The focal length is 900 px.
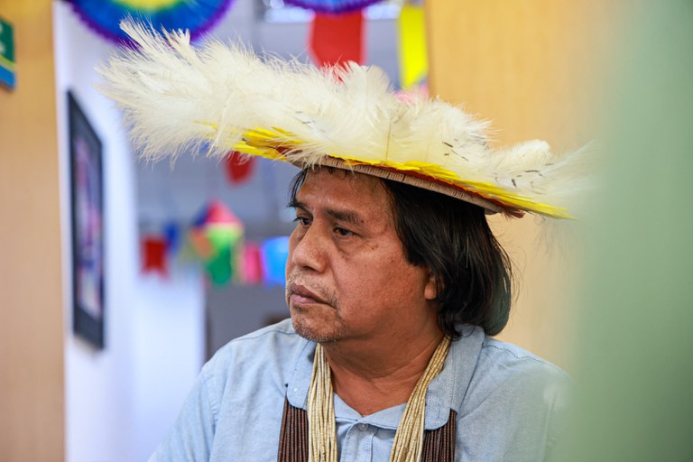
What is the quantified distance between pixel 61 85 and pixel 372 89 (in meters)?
2.22

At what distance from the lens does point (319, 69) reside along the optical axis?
5.26 feet

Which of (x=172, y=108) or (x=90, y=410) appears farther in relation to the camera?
(x=90, y=410)

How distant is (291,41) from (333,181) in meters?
4.57

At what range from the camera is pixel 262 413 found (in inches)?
67.8

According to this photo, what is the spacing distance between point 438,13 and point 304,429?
4.67 feet

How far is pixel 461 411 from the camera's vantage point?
5.40ft

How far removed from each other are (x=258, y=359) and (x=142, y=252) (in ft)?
27.4

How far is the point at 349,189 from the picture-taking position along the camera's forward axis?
168 centimetres

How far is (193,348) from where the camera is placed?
35.7ft

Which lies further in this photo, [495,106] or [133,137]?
[495,106]

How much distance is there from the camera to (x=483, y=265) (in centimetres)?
181

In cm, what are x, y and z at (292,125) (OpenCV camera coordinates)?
(-9, -17, 150)

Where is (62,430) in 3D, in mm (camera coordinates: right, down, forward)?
(-892, 628, 2830)

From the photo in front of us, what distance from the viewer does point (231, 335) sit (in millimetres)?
10336

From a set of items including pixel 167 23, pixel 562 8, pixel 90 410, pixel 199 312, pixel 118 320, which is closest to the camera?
pixel 562 8

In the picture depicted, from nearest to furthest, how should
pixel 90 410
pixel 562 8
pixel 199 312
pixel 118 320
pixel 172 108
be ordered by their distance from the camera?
pixel 172 108
pixel 562 8
pixel 90 410
pixel 118 320
pixel 199 312

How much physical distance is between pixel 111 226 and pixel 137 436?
213 centimetres

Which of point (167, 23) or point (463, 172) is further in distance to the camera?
point (167, 23)

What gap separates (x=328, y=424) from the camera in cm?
167

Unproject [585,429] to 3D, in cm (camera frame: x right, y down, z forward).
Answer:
(15, 12, 55)

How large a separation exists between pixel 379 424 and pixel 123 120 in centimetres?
71

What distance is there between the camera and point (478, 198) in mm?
1672
